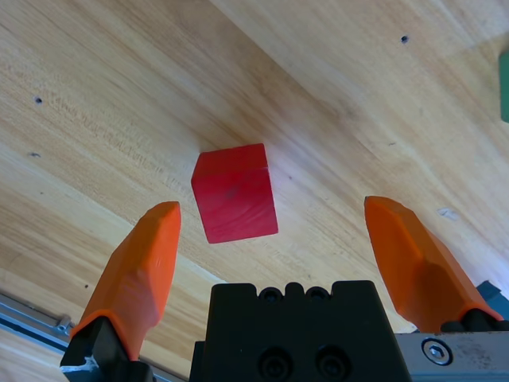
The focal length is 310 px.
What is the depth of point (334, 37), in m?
0.167
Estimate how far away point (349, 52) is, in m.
0.171
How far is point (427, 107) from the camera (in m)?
0.185
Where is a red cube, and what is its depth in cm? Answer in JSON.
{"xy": [231, 182], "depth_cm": 15.4}
